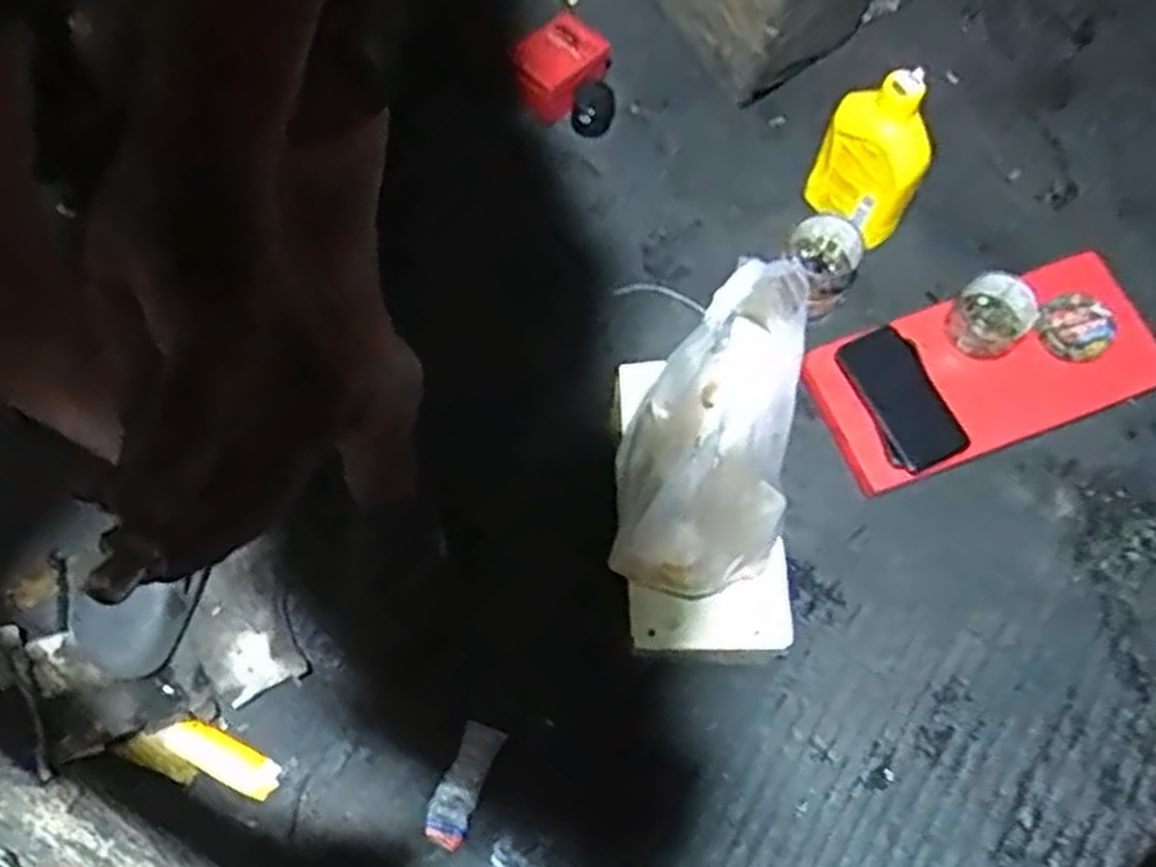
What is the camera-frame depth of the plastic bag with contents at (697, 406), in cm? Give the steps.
Edge pixels: (742, 261), (701, 597)
Physical size parallel to the image plane ≈ 28.6 cm
Size in pixels = √((742 − 701)² + (597 − 261)²) = 338 px
Focal length ≈ 950 px
Depth = focal length × physical size ÷ size in pixels = 950 × 28.6 ÷ 338 = 80.4 cm
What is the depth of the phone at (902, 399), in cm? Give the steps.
Edge pixels: (864, 334), (939, 463)
Physical size parallel to the image plane ≈ 16.1 cm
Size in pixels = √((939 − 864)² + (463 − 334)²) = 149 px
Depth = focal length × physical size ÷ size in pixels = 950 × 16.1 ÷ 149 = 102.7 cm
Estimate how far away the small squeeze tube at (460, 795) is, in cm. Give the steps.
Edge pixels: (486, 725), (437, 845)
Physical size parallel to the image plane ≈ 12.9 cm
Size in pixels = √((486 − 437)² + (845 − 725)²) = 130 px
Depth = focal length × physical size ÷ size in pixels = 950 × 12.9 ÷ 130 = 94.3 cm
